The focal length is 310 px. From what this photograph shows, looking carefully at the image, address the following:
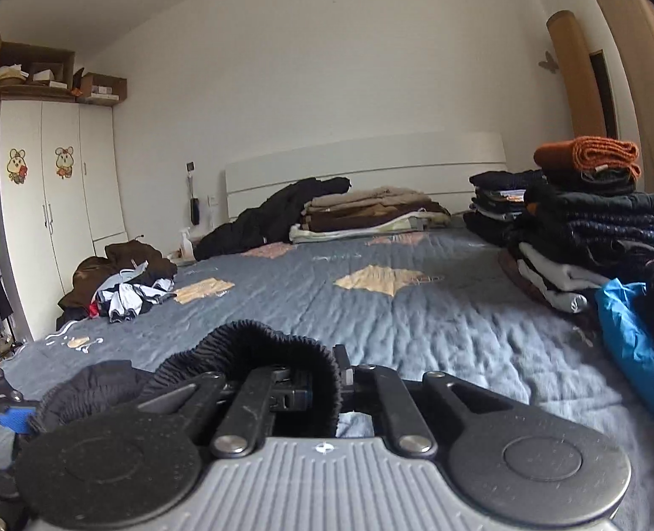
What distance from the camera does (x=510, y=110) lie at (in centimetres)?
143.8

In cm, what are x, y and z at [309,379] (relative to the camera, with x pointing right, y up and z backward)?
(-0.6, -3.7, -9.7)

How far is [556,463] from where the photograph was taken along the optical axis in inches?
1.57

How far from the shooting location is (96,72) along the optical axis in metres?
1.870

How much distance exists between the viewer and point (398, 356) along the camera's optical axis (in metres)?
0.395

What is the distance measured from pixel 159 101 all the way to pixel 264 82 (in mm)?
872

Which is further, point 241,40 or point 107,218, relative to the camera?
point 107,218

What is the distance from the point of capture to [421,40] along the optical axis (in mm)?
1440

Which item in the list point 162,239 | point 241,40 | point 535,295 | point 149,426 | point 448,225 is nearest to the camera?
point 149,426

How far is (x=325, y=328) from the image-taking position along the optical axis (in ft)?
1.670

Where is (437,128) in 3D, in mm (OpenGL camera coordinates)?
(614, 770, -1569)

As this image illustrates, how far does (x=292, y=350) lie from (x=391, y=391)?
0.119 feet

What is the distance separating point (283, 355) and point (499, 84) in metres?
1.992

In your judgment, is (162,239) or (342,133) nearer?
(342,133)

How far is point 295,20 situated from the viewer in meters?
1.534

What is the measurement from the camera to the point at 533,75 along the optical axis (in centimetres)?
133.9

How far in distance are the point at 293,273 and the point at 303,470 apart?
797 mm

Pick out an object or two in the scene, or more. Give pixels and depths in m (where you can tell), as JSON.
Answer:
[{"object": "blue garment", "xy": [626, 322]}, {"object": "ribbed waistband", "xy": [250, 343], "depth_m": 0.105}, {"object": "black jacket", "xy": [276, 217], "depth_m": 1.385}]
